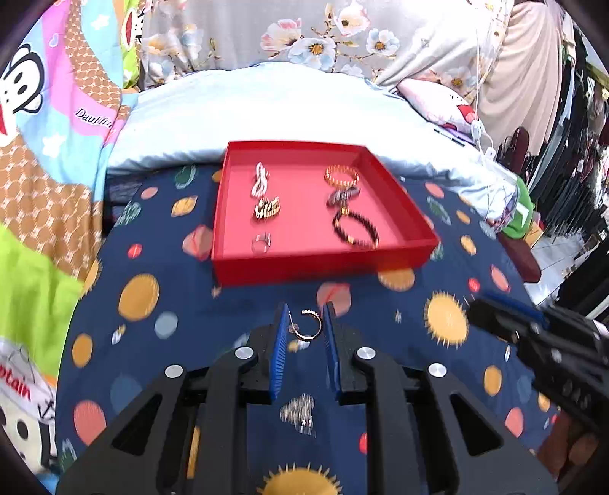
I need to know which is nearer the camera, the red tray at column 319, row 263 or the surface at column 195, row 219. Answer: red tray at column 319, row 263
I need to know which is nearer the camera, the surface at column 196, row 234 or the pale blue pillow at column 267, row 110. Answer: surface at column 196, row 234
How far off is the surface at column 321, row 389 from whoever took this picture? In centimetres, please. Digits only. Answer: 16.8
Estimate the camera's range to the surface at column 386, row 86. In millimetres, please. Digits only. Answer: 927
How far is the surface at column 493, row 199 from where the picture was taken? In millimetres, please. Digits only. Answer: 510
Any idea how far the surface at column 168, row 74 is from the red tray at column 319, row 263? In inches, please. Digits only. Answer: 45.7
